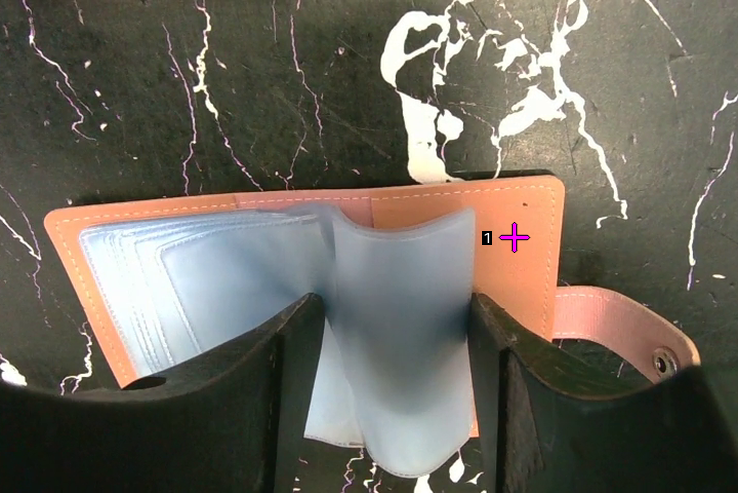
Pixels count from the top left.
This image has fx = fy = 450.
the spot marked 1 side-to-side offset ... 3.9 centimetres to the right
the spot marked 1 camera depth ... 14.1 centimetres
